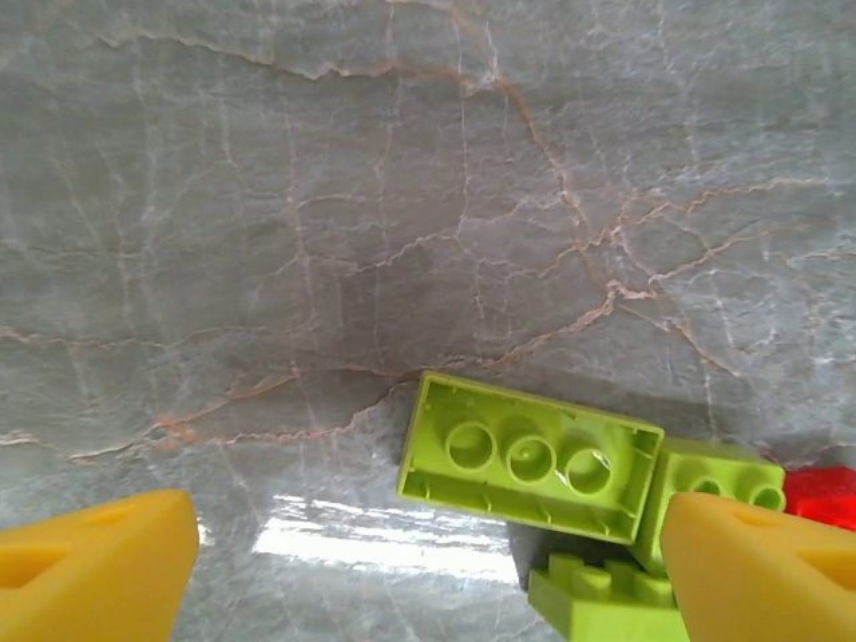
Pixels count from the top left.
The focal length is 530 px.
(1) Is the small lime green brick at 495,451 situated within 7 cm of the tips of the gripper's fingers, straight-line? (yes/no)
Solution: Yes.
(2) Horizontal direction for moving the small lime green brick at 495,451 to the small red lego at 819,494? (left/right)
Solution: Right.
